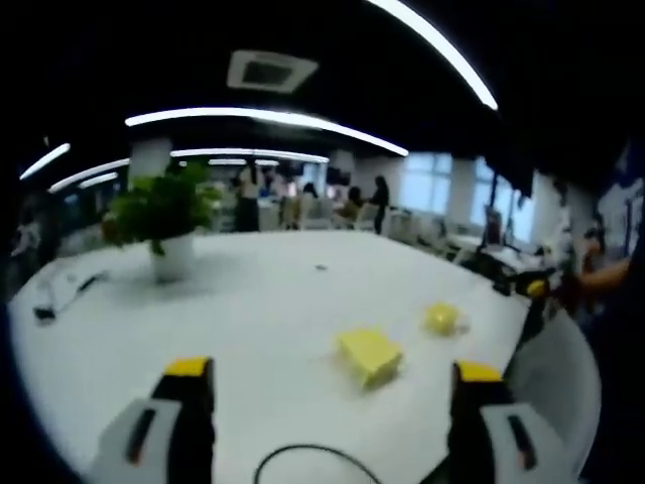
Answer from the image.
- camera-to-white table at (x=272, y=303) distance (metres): 0.461
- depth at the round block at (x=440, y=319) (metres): 0.389
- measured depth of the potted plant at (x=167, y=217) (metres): 0.393
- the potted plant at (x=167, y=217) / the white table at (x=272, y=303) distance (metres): 0.343
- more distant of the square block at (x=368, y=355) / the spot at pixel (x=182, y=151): spot at pixel (x=182, y=151)
